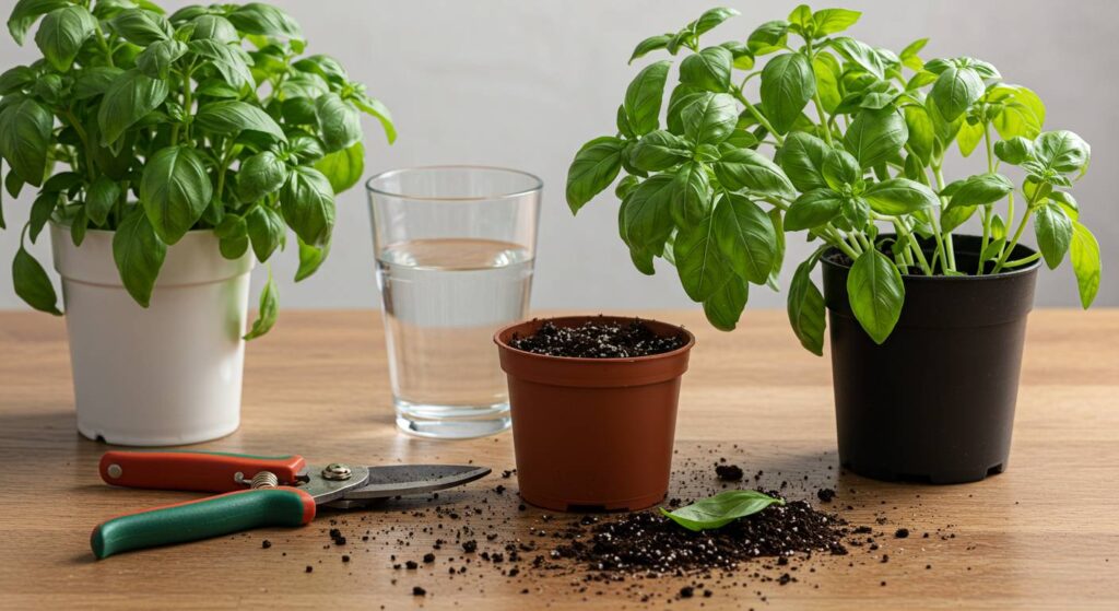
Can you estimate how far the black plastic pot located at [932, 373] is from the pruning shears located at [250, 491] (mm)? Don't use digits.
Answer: Three hundred thirty-three millimetres
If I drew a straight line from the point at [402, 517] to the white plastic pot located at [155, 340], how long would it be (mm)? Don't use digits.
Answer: One hundred eighty-one millimetres
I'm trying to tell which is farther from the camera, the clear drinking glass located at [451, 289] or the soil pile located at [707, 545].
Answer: The clear drinking glass
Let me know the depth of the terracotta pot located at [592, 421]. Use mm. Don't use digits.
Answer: Nine hundred fifty millimetres
